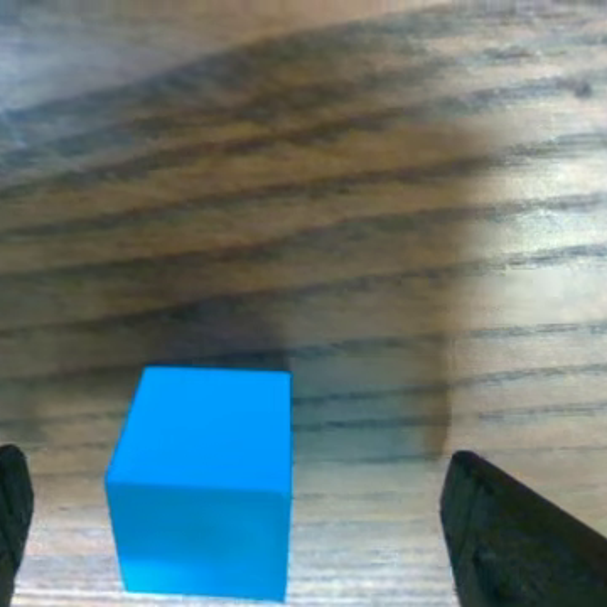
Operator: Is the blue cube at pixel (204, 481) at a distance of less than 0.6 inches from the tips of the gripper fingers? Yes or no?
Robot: no
